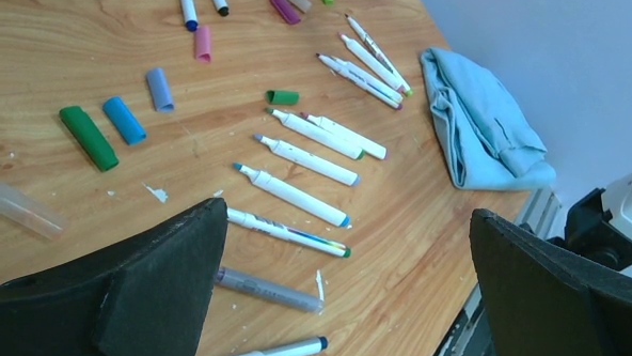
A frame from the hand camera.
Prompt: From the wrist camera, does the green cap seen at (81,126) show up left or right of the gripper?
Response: left

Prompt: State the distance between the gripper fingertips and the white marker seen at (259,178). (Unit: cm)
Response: 18.0 centimeters

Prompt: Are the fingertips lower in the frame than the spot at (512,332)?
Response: no

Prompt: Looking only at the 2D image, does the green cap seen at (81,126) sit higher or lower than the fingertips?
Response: higher

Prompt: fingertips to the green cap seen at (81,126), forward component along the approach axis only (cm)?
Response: 8.4 centimeters

